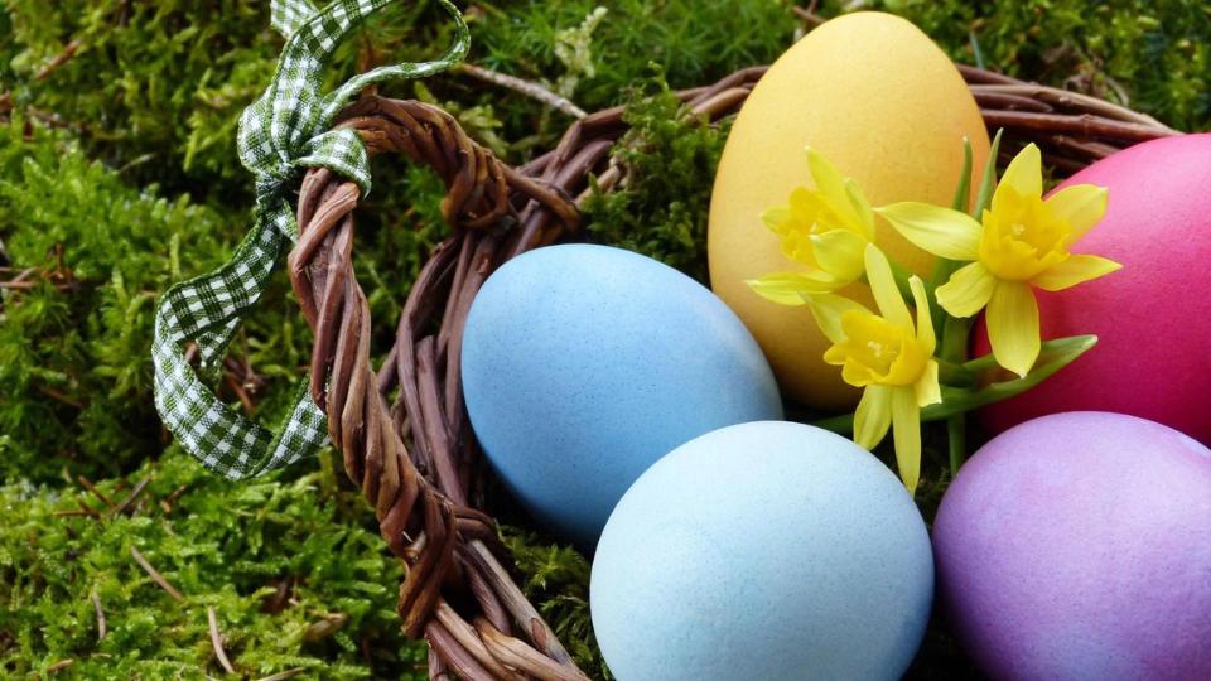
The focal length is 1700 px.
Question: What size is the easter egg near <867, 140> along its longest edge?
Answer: I make the easter egg near <867, 140> about 5.6cm.

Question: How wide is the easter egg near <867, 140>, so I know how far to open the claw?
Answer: roughly 3.6cm

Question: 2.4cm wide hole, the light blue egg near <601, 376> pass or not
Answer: No.

